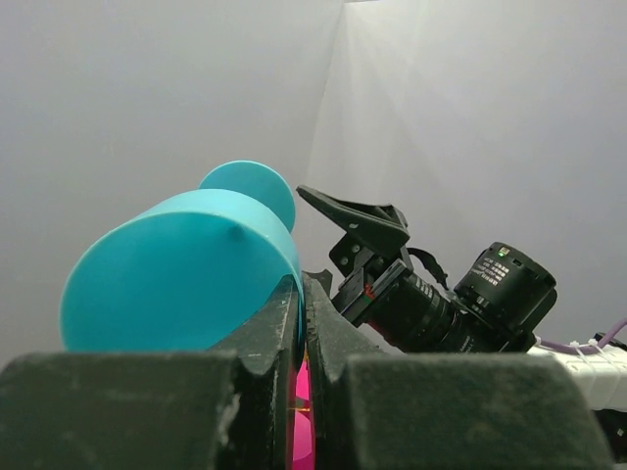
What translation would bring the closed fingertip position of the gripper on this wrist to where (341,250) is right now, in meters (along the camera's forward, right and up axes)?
(0.237, 0.037, 0.006)

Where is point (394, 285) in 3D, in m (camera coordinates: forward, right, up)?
(0.268, 0.062, -0.033)

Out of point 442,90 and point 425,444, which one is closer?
point 425,444

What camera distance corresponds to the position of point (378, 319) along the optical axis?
28.7 cm

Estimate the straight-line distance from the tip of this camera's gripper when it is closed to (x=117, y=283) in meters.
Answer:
0.07

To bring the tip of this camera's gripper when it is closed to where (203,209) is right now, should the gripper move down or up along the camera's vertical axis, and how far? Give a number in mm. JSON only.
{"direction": "up", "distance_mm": 28}

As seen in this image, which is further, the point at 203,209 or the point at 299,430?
the point at 299,430

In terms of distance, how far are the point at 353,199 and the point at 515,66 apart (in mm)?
451

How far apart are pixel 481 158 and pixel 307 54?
1.590 feet

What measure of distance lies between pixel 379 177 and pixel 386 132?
0.347 ft

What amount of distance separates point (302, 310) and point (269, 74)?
856 millimetres

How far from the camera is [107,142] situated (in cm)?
67.8

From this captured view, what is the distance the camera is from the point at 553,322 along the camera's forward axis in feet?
2.32

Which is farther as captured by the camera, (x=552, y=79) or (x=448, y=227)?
(x=448, y=227)

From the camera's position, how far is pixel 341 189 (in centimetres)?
101.2

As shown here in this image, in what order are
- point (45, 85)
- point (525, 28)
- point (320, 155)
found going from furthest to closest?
point (320, 155)
point (525, 28)
point (45, 85)

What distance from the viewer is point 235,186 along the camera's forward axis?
26.9 cm

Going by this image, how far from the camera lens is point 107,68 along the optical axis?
24.99 inches

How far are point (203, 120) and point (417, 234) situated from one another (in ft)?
1.74

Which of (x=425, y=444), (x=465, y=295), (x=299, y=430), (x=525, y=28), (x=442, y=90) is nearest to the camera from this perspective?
(x=425, y=444)

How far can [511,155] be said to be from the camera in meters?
0.72

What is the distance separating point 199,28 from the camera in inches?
28.41

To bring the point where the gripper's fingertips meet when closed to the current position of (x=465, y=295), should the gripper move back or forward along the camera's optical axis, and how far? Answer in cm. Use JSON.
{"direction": "forward", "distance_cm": 15.6}

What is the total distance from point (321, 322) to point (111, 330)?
8.3cm

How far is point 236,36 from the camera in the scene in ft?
2.57

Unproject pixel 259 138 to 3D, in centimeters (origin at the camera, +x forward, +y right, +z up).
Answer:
(92.6, -11.4, 23.9)

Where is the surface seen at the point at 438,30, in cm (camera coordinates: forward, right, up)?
(78.4, 27.2, 42.6)
